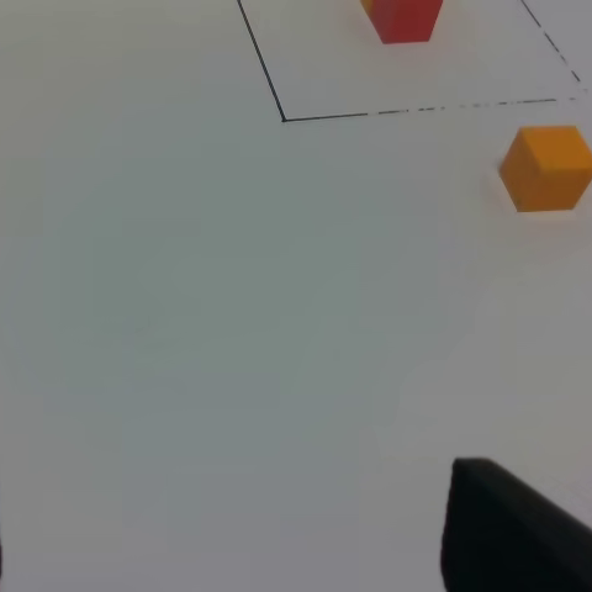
Operator: Where does the orange cube located at (x=548, y=169) sit, left or right, with respect to the gripper? Format: JSON
Robot: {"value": "right"}
Operator: By how much should the gripper move forward to bring its tips level with the orange cube located at (x=548, y=169)? [cm] Round it. Format: JSON
Robot: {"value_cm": 33}
